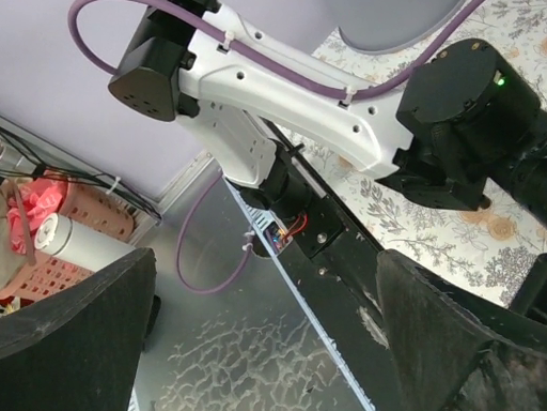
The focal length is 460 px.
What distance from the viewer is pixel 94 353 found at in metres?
0.097

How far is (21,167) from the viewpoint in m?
0.807

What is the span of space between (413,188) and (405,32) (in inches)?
17.60

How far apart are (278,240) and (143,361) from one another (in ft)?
1.073

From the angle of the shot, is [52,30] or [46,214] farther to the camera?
[46,214]

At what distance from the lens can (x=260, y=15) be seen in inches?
33.16

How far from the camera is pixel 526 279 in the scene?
23.6 centimetres

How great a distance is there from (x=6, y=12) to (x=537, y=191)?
0.746 meters

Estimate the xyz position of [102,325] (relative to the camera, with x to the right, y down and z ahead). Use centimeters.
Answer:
(-3.8, 2.7, 10.2)

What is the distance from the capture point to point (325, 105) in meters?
0.344

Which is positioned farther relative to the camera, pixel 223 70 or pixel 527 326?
pixel 223 70

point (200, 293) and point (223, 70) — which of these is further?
point (200, 293)

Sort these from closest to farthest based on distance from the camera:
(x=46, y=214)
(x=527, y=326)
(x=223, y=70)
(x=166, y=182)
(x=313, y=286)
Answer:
(x=527, y=326)
(x=223, y=70)
(x=313, y=286)
(x=46, y=214)
(x=166, y=182)

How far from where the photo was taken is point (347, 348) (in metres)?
0.577

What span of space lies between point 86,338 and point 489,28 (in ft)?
2.333

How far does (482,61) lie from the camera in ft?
0.854

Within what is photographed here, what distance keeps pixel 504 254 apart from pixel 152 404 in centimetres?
57.5

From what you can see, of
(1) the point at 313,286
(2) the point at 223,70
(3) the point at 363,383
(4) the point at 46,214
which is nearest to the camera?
(2) the point at 223,70

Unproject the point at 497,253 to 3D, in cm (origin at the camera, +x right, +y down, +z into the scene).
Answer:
(25.0, 5.3, 51.8)

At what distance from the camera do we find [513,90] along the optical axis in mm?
263

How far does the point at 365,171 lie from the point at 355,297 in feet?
0.880

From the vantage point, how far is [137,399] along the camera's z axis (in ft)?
2.527

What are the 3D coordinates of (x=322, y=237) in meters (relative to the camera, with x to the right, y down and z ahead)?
(0.070, 0.046, 0.672)
